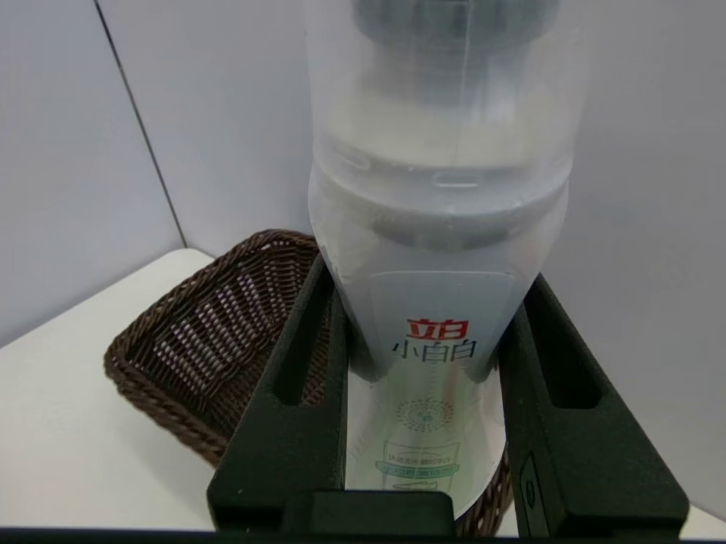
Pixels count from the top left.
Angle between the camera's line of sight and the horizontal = 37°
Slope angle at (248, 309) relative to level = 77°
